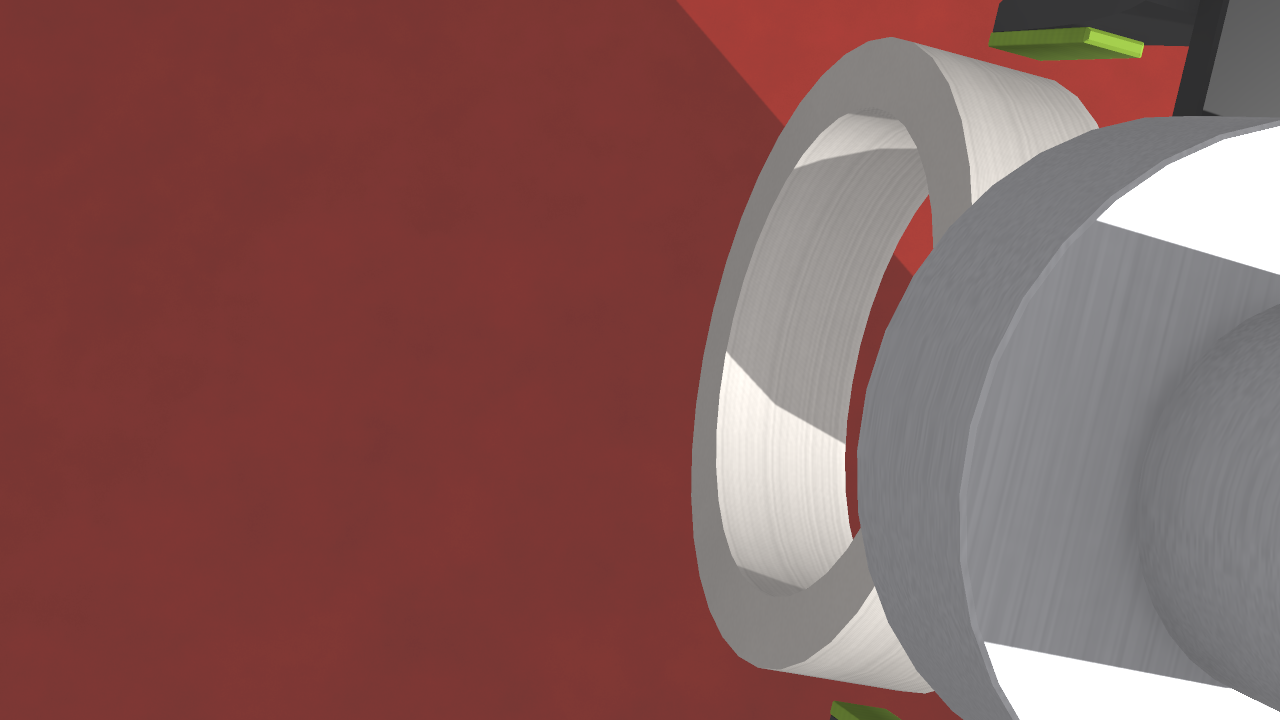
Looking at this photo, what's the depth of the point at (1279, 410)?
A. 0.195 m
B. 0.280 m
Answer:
A. 0.195 m
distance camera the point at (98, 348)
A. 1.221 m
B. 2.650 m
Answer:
A. 1.221 m
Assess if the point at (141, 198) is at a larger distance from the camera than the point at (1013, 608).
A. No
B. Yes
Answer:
B. Yes
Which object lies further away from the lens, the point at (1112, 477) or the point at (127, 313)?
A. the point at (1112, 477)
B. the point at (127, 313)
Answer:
B. the point at (127, 313)
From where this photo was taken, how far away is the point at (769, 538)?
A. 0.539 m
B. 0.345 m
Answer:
B. 0.345 m
